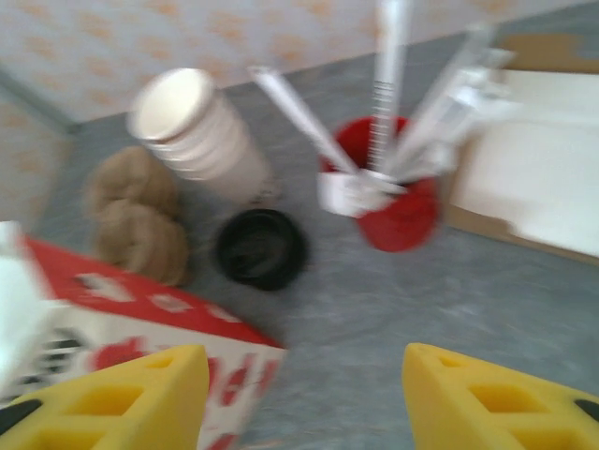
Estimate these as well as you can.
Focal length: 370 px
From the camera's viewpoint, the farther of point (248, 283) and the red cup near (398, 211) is point (248, 283).
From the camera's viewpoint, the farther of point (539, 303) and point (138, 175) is point (138, 175).
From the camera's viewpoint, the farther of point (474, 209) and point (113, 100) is point (113, 100).
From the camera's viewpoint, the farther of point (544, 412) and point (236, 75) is point (236, 75).
